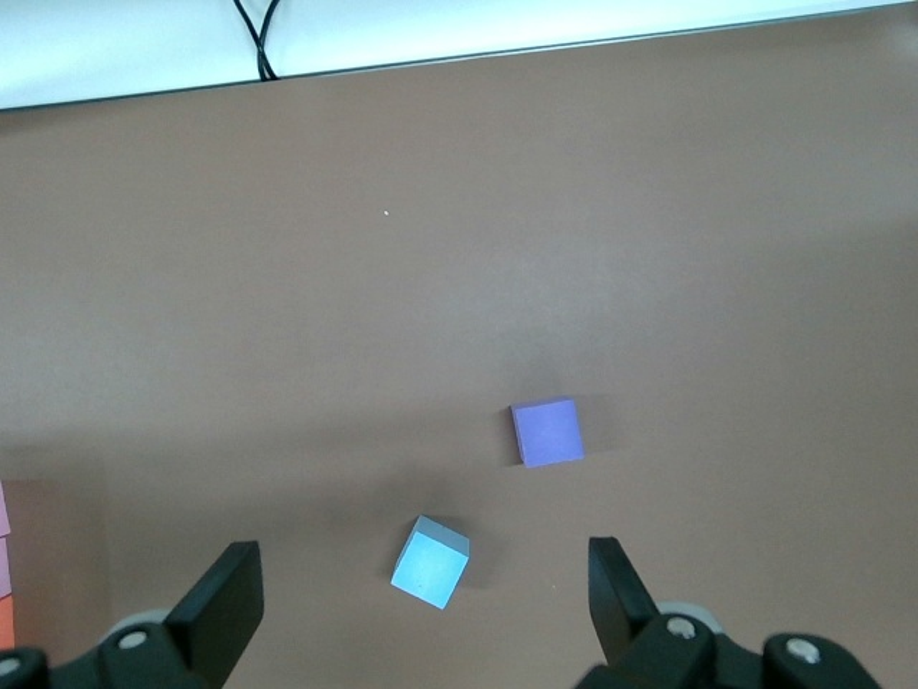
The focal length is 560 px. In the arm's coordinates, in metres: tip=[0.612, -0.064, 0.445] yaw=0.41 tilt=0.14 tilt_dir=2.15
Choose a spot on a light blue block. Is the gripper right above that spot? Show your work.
Light blue block: at (432, 563)
Where the gripper would land: (459, 410)
Error right in the image ≈ -0.029 m
Error up in the image ≈ -0.147 m
Image right, in the arm's axes = (cos(yaw), sin(yaw)) = (cos(0.41), sin(0.41)) = (0.917, 0.399)
Image up, in the arm's axes = (-sin(yaw), cos(yaw)) = (-0.399, 0.917)
Move = error right * image right + error up * image up = -0.029 * (0.917, 0.399) + (-0.147) * (-0.399, 0.917) = (0.032, -0.146) m
Target = tip + move = (0.612, -0.064) + (0.032, -0.146) = (0.644, -0.210) m
Distance to move = sqrt(0.032^2 + (-0.146)^2) = 0.149 m
Lined up (within 0.02 m)? 0.149 >= 0.02, so no
